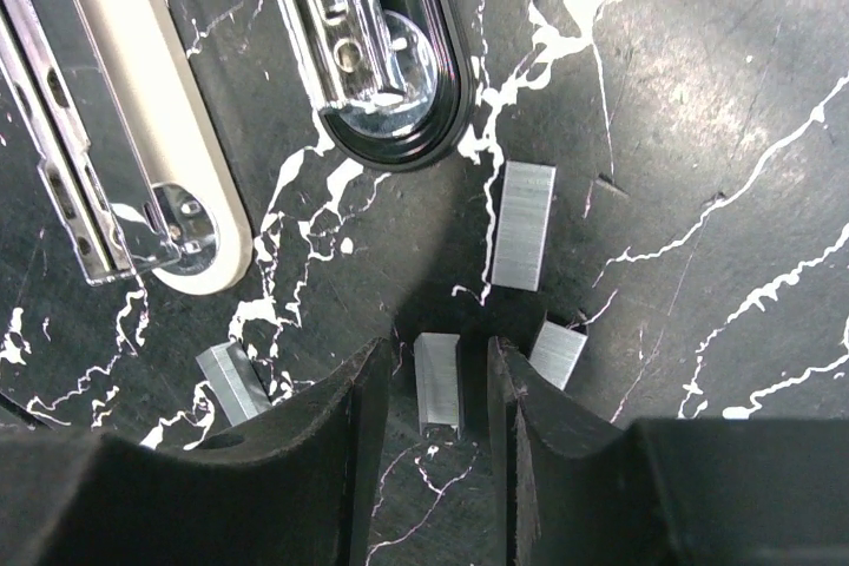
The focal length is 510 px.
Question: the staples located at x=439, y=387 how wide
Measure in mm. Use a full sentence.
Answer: The staples located at x=439, y=387 measures 14 millimetres across.

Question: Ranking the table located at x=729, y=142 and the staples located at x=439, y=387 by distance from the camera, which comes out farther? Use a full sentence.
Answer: Comparing the table located at x=729, y=142 with the staples located at x=439, y=387, the object at greater depth is the staples.

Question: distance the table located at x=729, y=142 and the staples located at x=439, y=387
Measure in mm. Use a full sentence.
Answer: The direct distance between the table located at x=729, y=142 and the staples located at x=439, y=387 works out to 105 millimetres.

